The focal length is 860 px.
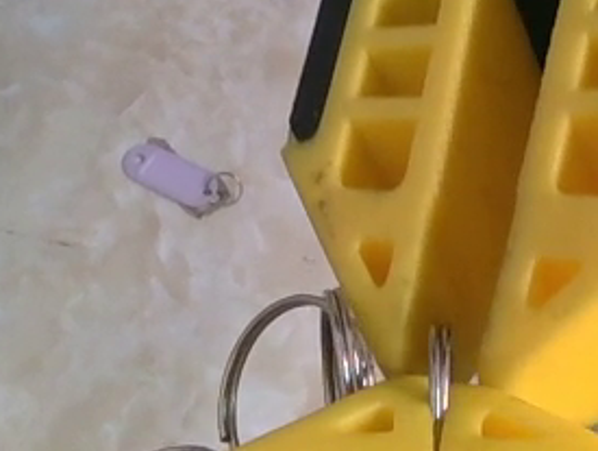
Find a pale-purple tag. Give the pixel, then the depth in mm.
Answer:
(175, 173), 449 mm

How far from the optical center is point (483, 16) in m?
0.110

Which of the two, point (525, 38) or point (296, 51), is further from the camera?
point (296, 51)

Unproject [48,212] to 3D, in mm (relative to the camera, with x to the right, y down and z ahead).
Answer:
(-117, -8, 429)

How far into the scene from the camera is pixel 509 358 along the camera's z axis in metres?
0.089

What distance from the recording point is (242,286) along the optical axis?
42.8 cm

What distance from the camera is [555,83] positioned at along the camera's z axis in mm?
95

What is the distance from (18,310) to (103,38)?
6.39 inches

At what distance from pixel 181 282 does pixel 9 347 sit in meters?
0.077

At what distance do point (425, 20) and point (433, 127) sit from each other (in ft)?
0.073

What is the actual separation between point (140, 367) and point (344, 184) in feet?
1.010

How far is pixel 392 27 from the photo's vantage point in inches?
4.52

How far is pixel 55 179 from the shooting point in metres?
0.438

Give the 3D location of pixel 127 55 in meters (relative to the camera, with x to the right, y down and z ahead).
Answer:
(-0.094, -0.094, 0.483)

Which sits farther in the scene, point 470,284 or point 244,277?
point 244,277

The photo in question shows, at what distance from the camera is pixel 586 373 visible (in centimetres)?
9.0

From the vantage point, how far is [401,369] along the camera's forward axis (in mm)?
97

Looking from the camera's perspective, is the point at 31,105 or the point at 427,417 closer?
the point at 427,417
